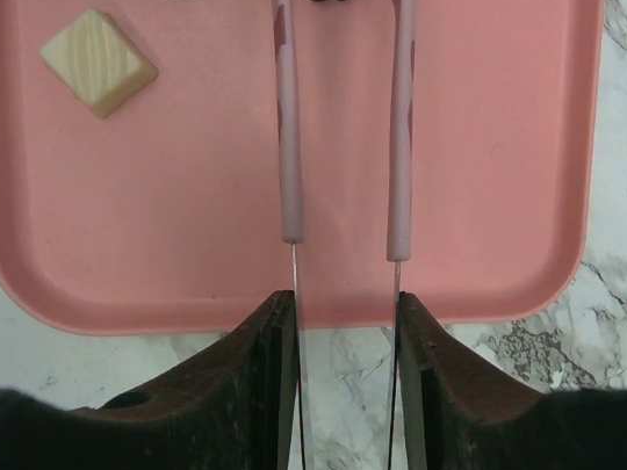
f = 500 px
lens-to-point x=47, y=332 distance (inches) = 7.7
extra depth of point x=625, y=370 over point x=188, y=156 (inches) = 1.3
depth at point x=125, y=297 (inches) = 7.6
closest to lens, point x=173, y=192 or point x=289, y=347 = point x=289, y=347
